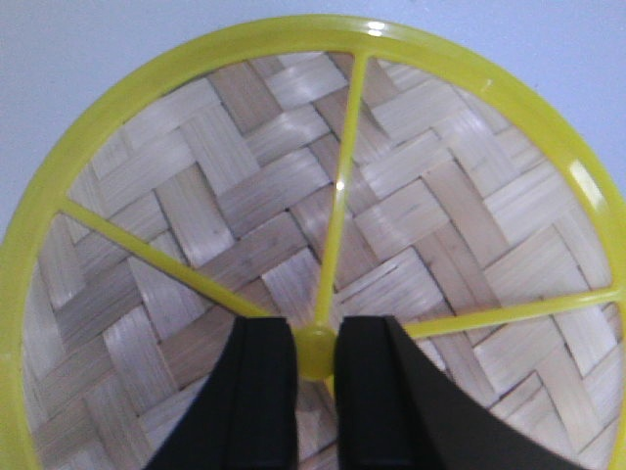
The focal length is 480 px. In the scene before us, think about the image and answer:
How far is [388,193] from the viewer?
167 mm

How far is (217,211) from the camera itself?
162 millimetres

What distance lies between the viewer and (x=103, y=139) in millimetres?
170

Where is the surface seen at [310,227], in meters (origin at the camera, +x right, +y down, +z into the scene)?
(0.000, 0.001, 0.160)

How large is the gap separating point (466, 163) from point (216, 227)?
9.1 centimetres

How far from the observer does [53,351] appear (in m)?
0.153

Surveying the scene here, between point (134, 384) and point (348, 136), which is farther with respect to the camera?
point (348, 136)

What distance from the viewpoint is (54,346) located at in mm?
153

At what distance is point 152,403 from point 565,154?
0.536ft

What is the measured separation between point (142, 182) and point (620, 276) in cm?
16.6

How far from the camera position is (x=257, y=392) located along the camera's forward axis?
0.087 metres

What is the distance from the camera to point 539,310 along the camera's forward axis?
0.157 metres

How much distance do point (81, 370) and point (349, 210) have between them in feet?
0.321

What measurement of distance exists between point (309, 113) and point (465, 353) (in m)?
0.097

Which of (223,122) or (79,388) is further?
(223,122)

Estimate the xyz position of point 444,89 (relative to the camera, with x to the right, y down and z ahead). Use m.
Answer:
(0.051, -0.051, 0.184)

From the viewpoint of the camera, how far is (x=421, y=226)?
163 mm

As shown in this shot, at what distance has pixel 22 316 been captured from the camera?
0.156 metres

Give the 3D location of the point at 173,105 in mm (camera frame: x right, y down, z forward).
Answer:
(-49, -43, 176)

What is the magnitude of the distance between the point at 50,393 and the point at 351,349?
0.341ft

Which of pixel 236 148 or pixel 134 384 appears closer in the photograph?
pixel 134 384
